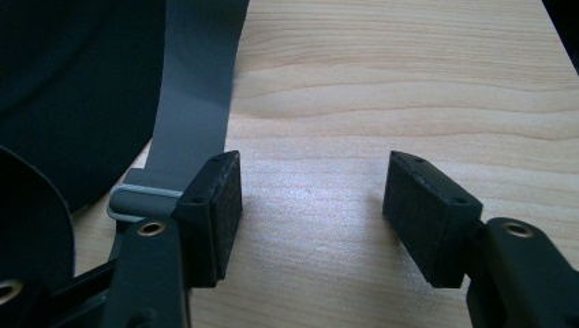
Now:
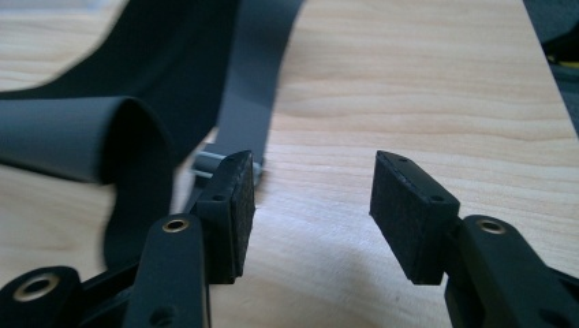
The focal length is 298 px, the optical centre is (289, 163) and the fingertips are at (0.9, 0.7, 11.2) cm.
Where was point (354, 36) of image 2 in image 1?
[329, 4]
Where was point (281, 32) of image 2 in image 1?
[238, 3]
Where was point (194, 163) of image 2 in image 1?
[110, 203]
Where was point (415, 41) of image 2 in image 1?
[404, 11]
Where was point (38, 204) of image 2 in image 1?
out of view
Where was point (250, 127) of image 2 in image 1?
[200, 137]
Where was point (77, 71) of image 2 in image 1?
out of view
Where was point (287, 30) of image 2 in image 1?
[245, 2]
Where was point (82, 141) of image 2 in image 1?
out of view
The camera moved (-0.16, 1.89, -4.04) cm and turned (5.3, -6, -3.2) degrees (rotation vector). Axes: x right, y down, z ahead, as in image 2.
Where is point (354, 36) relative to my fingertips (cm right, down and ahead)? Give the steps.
Same point in image 1: (329, 4)
Lens distortion: small
Without the rotation = (329, 4) rotated by (-5.3, 6, 3.2) degrees = (367, 38)
Shift in x = 367 - 354 = 13 px
Pixels from centre = 367 - 289 = 78 px
Depth = (focal length * move right - pixels from centre * move ahead) / shift = (298 * (-0.16) - 78 * (-4.04)) / 13 = (-47.68 - (-315.12)) / 13 = 267.44 / 13 = 20.6 cm
Right of the camera = (x - centre x) * depth / focal length = (354 - 289) * 20.6 / 298 = 4.5 cm
Down from the camera = (y - centre y) * depth / focal length = (36 - 163) * 20.6 / 298 = -8.8 cm
From the fingertips = (right, down, depth) - fingertips = (4.5, -8.8, 20.6) - (0.9, 0.7, 11.2) = (3.6, -9.5, 9.4) cm
Is that point where the fingertips would close? no
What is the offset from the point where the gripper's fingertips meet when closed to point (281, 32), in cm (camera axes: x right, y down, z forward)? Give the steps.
Same point in image 1: (238, 3)
Lens distortion: small
Without the rotation = (238, 3) rotated by (-5.3, 6, 3.2) degrees = (279, 37)
Shift in y = 37 - 32 = 5 px, too small to triangulate
Estimated depth ≈ 17.2 cm
Right of the camera = (x - centre x) * depth / focal length = (281 - 289) * 17.2 / 298 = -0.5 cm
Down from the camera = (y - centre y) * depth / focal length = (32 - 163) * 17.2 / 298 = -7.6 cm
From the fingertips = (right, down, depth) - fingertips = (-0.5, -7.6, 17.2) - (0.9, 0.7, 11.2) = (-1.4, -8.3, 6.0) cm
Is that point where the fingertips would close? no
